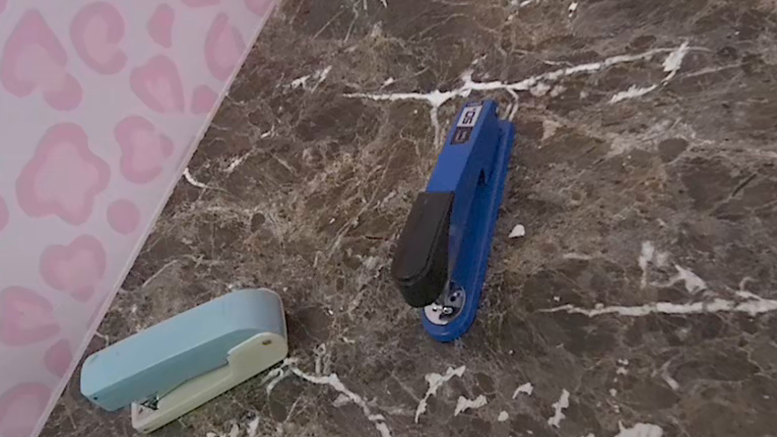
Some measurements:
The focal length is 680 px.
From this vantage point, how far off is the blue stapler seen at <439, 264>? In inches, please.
15.6in

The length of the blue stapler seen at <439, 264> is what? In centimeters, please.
14.4cm

